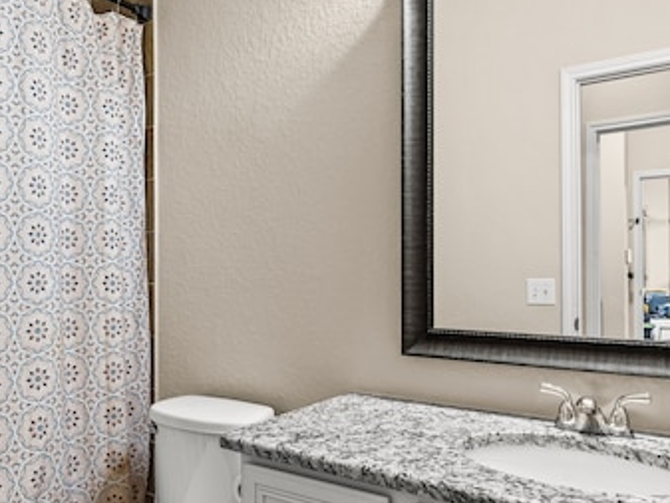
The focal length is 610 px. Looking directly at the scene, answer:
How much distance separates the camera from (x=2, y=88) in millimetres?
1703

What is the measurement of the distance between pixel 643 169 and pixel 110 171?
1.55 m

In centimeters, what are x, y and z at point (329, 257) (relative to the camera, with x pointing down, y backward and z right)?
(2, -171, -2)

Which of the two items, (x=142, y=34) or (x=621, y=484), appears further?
(x=142, y=34)

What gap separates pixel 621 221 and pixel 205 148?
1247mm

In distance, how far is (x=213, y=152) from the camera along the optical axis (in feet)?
6.46

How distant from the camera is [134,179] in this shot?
6.87ft

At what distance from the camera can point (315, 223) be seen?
68.4 inches

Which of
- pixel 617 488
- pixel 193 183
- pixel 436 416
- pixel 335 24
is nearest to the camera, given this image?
pixel 617 488

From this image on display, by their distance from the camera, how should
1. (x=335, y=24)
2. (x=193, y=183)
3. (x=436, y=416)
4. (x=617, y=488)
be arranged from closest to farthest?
(x=617, y=488), (x=436, y=416), (x=335, y=24), (x=193, y=183)

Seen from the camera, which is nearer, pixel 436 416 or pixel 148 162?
pixel 436 416

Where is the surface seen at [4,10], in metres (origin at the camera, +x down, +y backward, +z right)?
(-0.71, -1.71, -0.98)

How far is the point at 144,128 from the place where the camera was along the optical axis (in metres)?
2.14

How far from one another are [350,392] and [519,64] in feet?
3.01

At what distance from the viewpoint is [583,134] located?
1.37 metres

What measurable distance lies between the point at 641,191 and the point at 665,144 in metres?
0.10

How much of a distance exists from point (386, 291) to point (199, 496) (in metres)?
0.79

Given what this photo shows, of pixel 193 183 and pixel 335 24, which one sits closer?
pixel 335 24

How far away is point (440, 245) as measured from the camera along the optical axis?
5.01 ft

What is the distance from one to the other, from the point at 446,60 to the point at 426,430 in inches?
34.4

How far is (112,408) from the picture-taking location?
6.46ft

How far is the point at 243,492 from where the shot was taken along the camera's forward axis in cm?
120

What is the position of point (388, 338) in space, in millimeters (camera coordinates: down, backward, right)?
(231, -1601, 133)
